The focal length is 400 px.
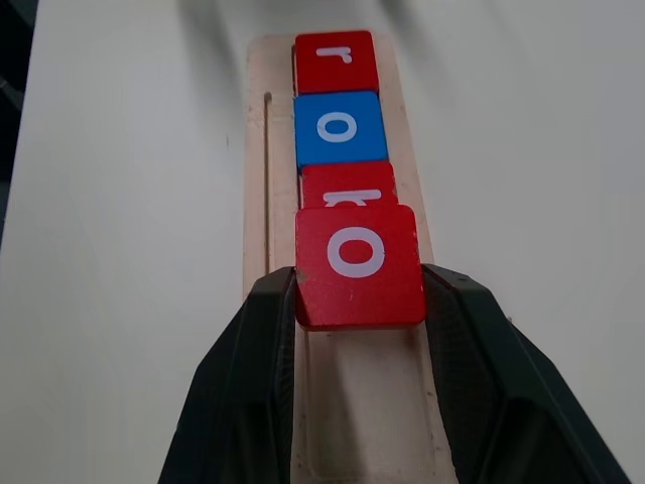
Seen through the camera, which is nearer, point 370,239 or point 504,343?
point 504,343

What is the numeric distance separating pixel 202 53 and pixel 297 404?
0.426 ft

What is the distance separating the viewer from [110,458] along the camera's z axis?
0.103 m

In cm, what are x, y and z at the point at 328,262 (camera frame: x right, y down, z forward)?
(0.2, 0.5, 9.6)

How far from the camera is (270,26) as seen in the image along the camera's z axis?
154mm

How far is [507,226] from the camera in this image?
0.127 metres

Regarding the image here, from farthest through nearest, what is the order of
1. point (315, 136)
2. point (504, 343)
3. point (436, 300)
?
point (315, 136) → point (436, 300) → point (504, 343)

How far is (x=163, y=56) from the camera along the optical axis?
0.151 meters

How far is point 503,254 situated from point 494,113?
5.4cm

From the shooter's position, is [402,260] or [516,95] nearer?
[402,260]

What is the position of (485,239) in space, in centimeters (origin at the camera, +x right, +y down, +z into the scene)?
(5.3, -0.1, 12.6)

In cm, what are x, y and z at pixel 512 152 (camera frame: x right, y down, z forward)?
(6.8, -3.1, 13.7)

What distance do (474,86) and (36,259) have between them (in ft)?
0.531

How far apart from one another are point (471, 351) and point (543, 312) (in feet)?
0.212

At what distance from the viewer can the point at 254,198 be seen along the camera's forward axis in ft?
0.408

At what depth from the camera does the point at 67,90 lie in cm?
14.8

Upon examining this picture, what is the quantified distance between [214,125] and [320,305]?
8.1 centimetres

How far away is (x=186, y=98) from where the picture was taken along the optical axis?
0.143 m

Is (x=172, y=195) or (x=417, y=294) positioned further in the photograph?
(x=172, y=195)

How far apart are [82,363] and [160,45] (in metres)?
0.119

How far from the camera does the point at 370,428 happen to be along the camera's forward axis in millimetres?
101

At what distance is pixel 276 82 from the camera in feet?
0.455

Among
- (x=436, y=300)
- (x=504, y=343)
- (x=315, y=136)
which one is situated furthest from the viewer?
(x=315, y=136)
